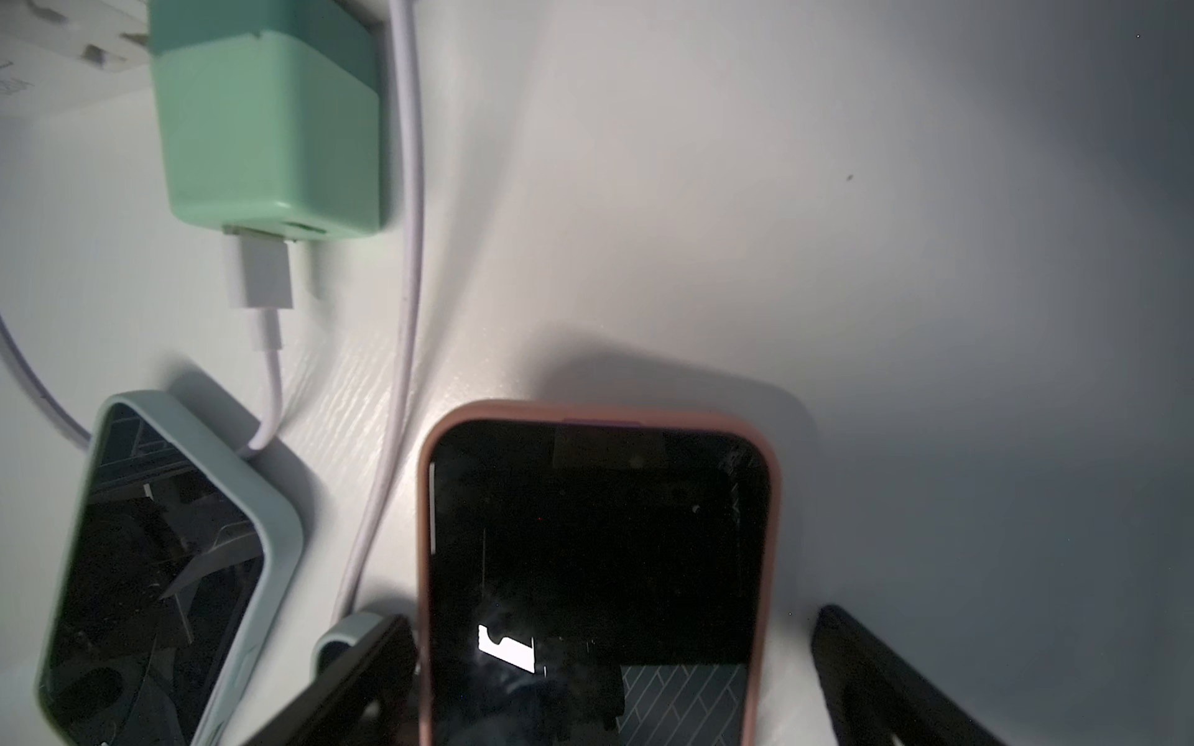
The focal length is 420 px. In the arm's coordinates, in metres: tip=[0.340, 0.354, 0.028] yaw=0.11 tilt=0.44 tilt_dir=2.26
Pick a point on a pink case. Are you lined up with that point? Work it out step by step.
Pink case: pixel (773, 523)
Spot straight below the gripper: (602, 622)
Offset right in the picture ≈ 0.035 m
Offset up in the picture ≈ 0.024 m
Picture right, in the arm's axes = (cos(yaw), sin(yaw)) = (cos(0.11), sin(0.11)) = (0.994, 0.110)
Picture up, in the arm's axes = (-sin(yaw), cos(yaw)) = (-0.110, 0.994)
Move = offset right × picture right + offset up × picture up = 0.035 × (0.994, 0.110) + 0.024 × (-0.110, 0.994) = (0.032, 0.028) m
Goal = tip + move = (0.340, 0.354) + (0.032, 0.028) = (0.372, 0.382) m
Length of the move = √(0.032² + 0.028²) = 0.043 m
Lined up (within 0.02 m)? 0.043 ≥ 0.02, so no
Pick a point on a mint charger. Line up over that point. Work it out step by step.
Mint charger: pixel (270, 129)
Spot straight below the gripper: (602, 622)
Offset right in the picture ≈ -0.063 m
Offset up in the picture ≈ 0.097 m
Picture right, in the arm's axes = (cos(yaw), sin(yaw)) = (cos(0.11), sin(0.11)) = (0.994, 0.110)
Picture up, in the arm's axes = (-sin(yaw), cos(yaw)) = (-0.110, 0.994)
Move = offset right × picture right + offset up × picture up = -0.063 × (0.994, 0.110) + 0.097 × (-0.110, 0.994) = (-0.073, 0.089) m
Goal = tip + move = (0.340, 0.354) + (-0.073, 0.089) = (0.267, 0.443) m
Length of the move = √((-0.073)² + 0.089²) = 0.115 m
Lined up to begin with (within 0.02 m)? 0.115 ≥ 0.02, so no
